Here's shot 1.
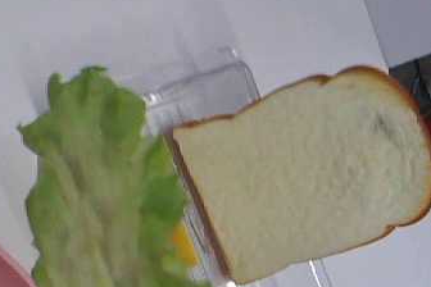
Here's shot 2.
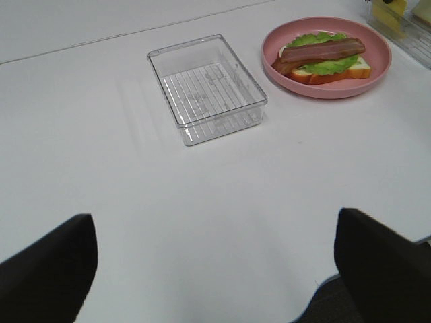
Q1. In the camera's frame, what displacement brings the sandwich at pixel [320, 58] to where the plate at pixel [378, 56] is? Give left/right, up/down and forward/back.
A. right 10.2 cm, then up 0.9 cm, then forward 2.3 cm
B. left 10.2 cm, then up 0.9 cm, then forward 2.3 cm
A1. A. right 10.2 cm, then up 0.9 cm, then forward 2.3 cm

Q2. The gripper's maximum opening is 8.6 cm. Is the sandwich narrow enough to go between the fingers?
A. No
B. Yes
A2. A. No

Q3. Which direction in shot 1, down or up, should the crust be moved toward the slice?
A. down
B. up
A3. A. down

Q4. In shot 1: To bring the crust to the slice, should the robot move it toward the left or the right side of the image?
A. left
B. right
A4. A. left

